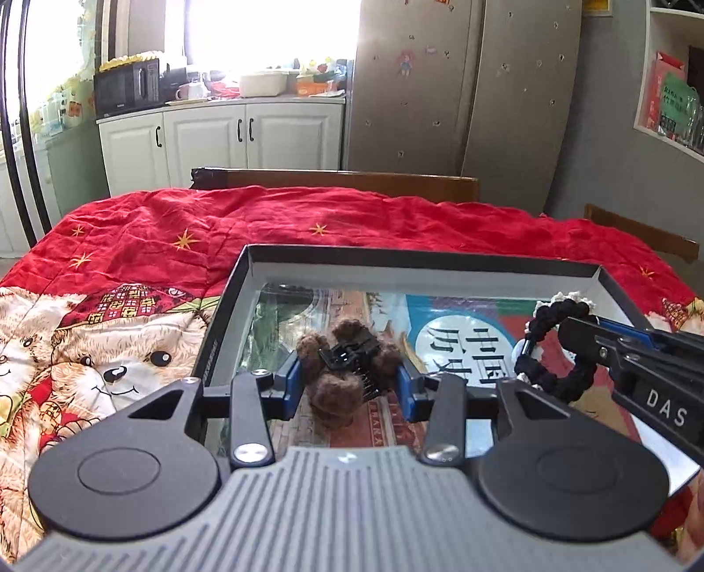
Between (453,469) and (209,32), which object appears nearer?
(453,469)

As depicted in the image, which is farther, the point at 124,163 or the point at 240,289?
the point at 124,163

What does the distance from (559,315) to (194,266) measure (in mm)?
278

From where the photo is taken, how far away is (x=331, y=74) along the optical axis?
4.572 ft

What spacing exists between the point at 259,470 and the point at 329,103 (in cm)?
154.0

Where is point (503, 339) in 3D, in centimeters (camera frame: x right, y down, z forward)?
(11.0, 4.3, 21.2)

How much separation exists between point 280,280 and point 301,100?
137.8 centimetres

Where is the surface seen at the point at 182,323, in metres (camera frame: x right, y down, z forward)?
(-0.117, 0.031, 0.209)

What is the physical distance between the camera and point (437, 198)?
1.585 ft

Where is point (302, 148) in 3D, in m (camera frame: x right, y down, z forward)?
(-0.224, -0.623, 1.466)

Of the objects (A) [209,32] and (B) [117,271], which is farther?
(A) [209,32]

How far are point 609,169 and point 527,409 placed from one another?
1.35 m

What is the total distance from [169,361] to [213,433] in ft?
0.23

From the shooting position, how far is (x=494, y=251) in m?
0.33

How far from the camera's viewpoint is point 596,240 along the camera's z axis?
1.245 ft

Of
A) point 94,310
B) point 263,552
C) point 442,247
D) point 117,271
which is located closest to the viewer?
point 263,552

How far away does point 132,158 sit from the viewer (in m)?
1.40

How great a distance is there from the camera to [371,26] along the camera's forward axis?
0.86 meters

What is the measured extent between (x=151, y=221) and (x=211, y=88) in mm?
1511

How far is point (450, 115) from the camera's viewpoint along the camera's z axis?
1060mm

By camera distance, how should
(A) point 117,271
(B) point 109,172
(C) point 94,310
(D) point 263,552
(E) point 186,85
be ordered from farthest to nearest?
(B) point 109,172, (E) point 186,85, (A) point 117,271, (C) point 94,310, (D) point 263,552

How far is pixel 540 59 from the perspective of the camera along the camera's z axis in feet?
2.95

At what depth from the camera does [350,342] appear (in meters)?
0.15
